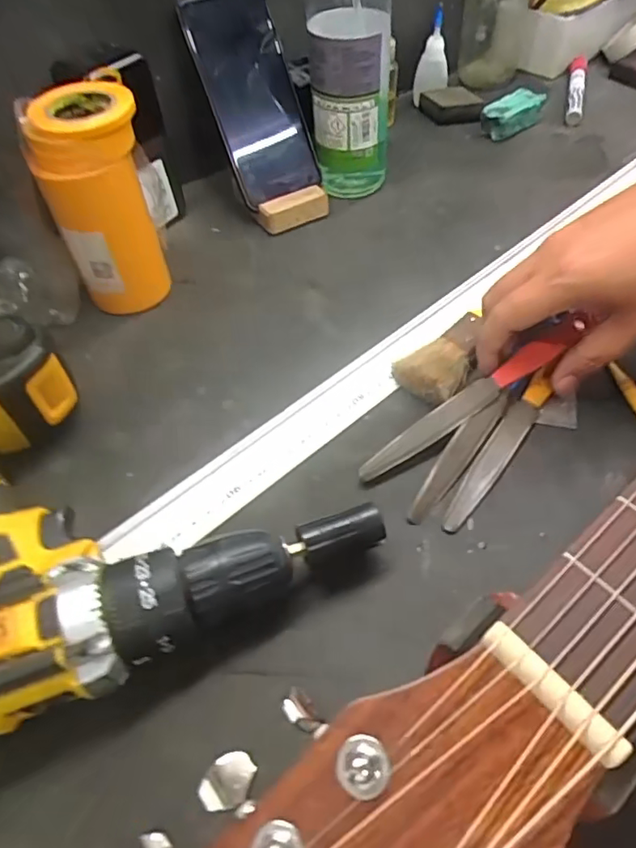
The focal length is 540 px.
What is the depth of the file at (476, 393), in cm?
33.0
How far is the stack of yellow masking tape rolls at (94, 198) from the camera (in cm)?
37.8
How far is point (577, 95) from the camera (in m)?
0.576
